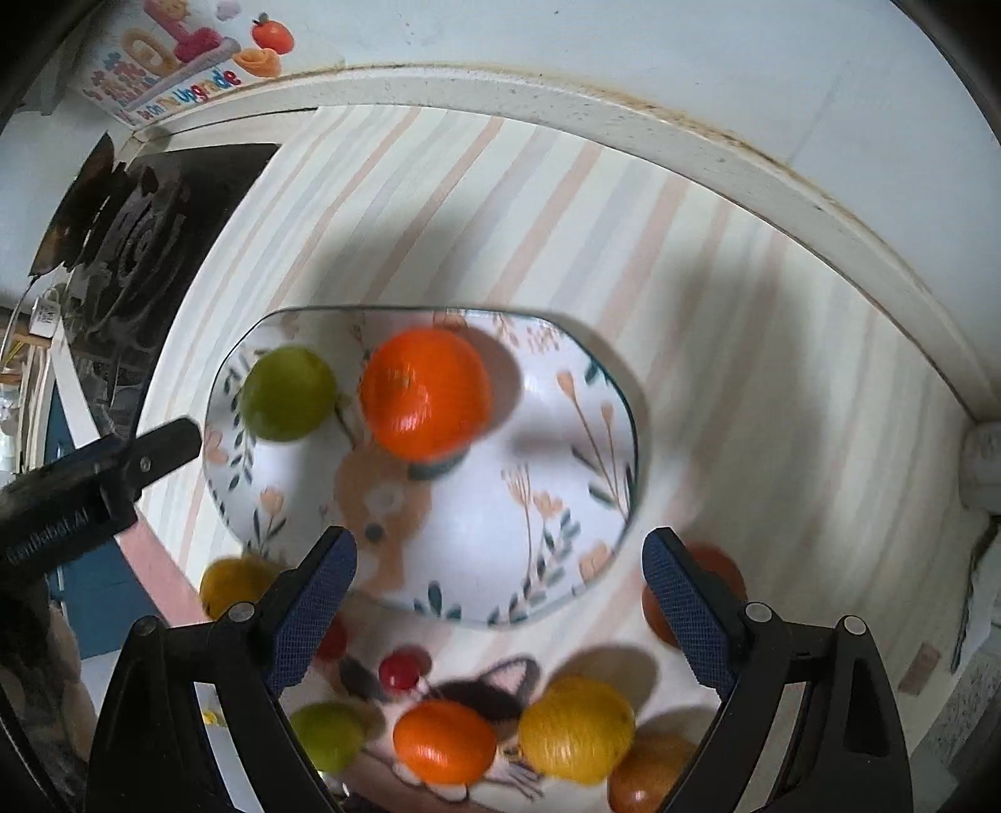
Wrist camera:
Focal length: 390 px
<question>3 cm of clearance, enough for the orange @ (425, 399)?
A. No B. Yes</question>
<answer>A.</answer>
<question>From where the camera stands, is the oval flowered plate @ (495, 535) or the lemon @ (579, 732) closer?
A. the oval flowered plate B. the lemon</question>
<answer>B.</answer>
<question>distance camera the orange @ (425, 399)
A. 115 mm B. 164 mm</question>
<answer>B.</answer>
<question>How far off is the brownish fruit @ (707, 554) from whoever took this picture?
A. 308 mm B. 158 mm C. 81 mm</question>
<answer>B.</answer>
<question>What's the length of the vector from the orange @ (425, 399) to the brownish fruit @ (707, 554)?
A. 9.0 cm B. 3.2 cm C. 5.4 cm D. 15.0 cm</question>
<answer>D.</answer>
